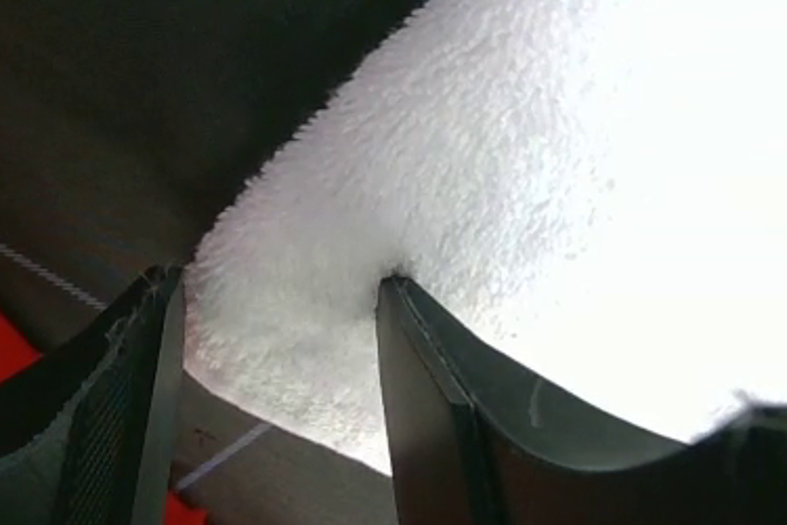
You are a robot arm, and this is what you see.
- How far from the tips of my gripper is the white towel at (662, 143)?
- I estimate 2.7 inches.
